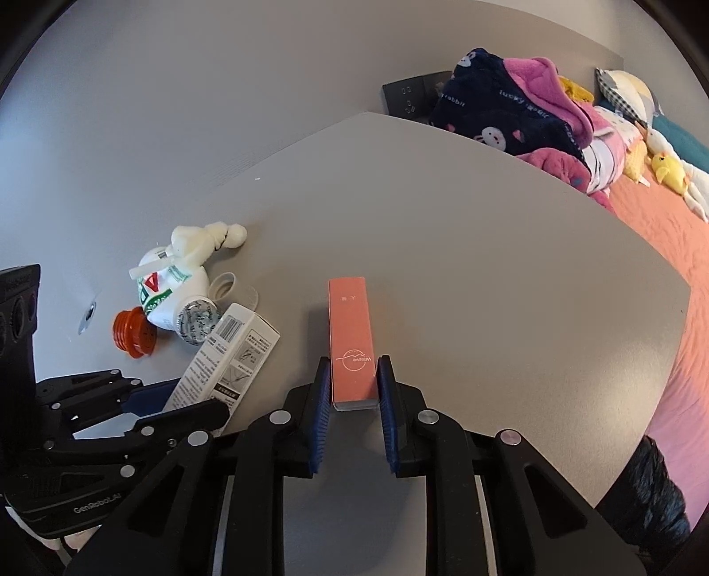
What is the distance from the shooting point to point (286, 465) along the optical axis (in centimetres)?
6.4

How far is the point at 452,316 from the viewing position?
0.464 feet

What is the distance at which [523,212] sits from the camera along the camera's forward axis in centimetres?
16.9

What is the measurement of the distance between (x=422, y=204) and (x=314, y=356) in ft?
0.454

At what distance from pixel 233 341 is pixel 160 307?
0.078 m

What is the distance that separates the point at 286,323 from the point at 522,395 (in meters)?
0.141

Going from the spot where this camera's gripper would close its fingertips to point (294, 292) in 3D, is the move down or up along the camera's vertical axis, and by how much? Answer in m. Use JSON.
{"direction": "up", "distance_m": 0.040}

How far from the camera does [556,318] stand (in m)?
0.121

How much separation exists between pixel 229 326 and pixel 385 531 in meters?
0.134

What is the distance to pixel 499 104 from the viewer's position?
286mm

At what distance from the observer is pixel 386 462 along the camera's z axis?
0.356 feet

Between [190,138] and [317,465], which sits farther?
[190,138]

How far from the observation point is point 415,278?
162mm

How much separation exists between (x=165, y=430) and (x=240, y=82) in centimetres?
39.5

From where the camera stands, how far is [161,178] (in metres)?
0.285

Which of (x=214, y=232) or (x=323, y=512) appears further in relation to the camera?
(x=214, y=232)

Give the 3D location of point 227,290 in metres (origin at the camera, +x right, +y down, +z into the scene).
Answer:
(-0.089, -0.006, 0.175)

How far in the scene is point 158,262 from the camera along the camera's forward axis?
0.192 meters

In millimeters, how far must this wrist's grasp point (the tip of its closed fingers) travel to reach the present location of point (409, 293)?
57

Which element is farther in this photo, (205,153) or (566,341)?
(205,153)

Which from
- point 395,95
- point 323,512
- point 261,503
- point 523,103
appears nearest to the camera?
point 261,503

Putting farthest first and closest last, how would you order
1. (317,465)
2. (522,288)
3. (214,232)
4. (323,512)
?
(214,232), (522,288), (323,512), (317,465)

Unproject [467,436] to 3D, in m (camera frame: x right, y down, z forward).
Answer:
(0.034, 0.042, 0.071)

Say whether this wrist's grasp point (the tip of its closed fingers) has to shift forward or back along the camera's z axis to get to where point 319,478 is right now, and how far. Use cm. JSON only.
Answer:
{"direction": "back", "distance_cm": 1.9}

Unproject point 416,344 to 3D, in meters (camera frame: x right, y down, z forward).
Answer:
(0.032, 0.024, 0.139)

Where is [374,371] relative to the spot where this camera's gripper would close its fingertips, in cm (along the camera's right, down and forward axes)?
(0.7, -0.6, -1.9)

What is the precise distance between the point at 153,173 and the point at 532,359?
45.1 cm
